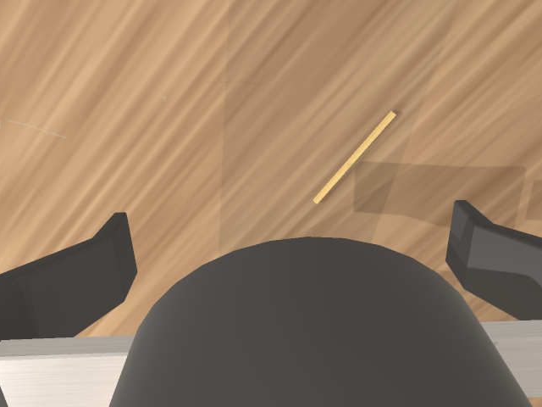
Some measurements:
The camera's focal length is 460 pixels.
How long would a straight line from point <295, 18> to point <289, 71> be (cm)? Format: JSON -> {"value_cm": 2.0}
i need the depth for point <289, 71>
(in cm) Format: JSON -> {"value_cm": 18.5}
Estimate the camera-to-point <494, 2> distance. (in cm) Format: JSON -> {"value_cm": 17.4}
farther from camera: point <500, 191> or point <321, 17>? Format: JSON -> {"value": "point <500, 191>"}
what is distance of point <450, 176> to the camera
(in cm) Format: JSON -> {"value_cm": 20.5}
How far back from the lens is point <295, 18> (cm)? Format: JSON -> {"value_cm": 17.7}
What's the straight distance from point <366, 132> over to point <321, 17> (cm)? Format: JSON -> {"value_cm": 5.0}
